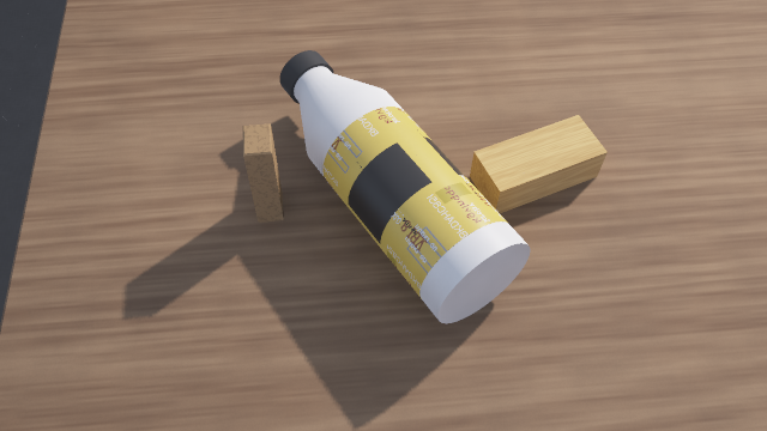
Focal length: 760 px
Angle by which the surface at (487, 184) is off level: 89°
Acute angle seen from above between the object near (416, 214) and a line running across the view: 55°
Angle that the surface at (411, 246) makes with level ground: 55°
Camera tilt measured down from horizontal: 56°
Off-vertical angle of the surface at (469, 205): 71°
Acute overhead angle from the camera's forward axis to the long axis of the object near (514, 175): 65°
